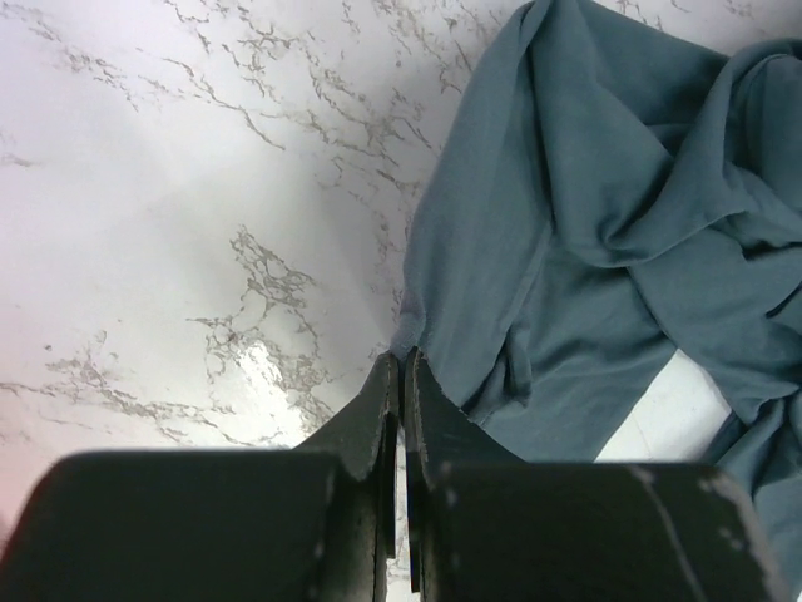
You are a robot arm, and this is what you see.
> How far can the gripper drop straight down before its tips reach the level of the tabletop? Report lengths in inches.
Approx. 5.0 inches
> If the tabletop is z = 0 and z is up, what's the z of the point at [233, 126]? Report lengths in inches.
Approx. 0.0 inches
